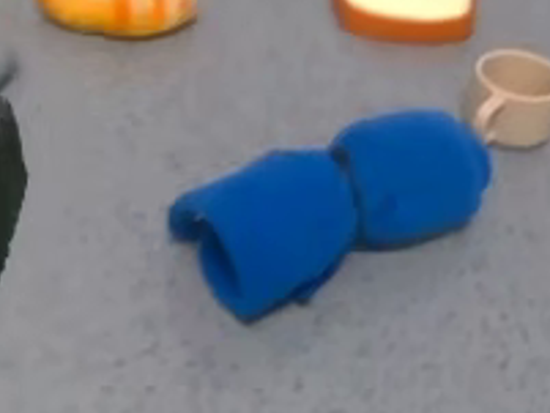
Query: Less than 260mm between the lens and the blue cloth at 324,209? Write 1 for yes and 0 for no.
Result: 0
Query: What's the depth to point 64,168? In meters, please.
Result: 0.481m
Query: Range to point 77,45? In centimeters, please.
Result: 57.5cm
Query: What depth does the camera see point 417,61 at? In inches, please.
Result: 23.3in
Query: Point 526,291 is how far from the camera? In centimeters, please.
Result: 43.5cm
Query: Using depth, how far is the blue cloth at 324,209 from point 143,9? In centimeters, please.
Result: 23.6cm
